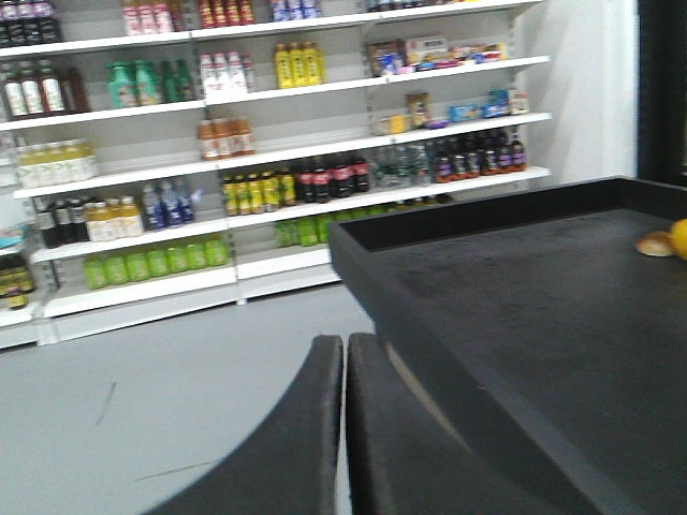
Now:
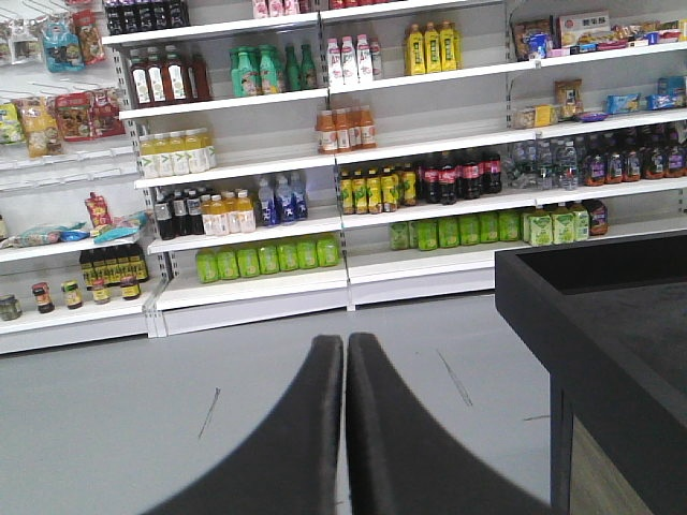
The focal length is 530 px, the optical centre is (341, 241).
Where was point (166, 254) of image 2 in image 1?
[52, 263]
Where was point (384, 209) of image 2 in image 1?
[267, 210]
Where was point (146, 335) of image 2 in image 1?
[36, 343]
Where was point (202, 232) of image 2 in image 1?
[88, 239]
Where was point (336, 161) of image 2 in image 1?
[217, 166]
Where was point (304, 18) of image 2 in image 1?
[177, 36]
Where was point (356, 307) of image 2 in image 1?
[247, 300]
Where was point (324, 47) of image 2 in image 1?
[199, 63]
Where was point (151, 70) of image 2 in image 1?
[26, 83]
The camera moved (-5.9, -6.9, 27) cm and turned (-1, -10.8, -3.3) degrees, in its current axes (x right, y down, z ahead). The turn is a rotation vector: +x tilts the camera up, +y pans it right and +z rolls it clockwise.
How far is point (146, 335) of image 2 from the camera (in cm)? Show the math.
Match in image 1: (36, 343)
Lens distortion: small
With the camera's turn undone = (36, 343) rotated by (1, 10.8, 3.3) degrees = (153, 312)
Parallax in y = 312 - 335 = -23 px
Pixels from centre = 312 - 241 = 71 px
Depth = (focal length * move down - pixels from centre * move ahead) / parallax = (530 * (-6.9) - 71 * 27) / (-23) = (-3657 - 1917) / (-23) = -5574 / (-23) = 242.3 cm
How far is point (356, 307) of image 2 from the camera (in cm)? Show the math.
Match in image 1: (247, 300)
Lens distortion: small
With the camera's turn undone = (247, 300) rotated by (1, 10.8, 3.3) degrees = (345, 287)
Parallax in y = 287 - 307 = -20 px
Pixels from centre = 287 - 241 = 46 px
Depth = (focal length * move down - pixels from centre * move ahead) / parallax = (530 * (-6.9) - 46 * 27) / (-20) = (-3657 - 1242) / (-20) = -4899 / (-20) = 244.9 cm
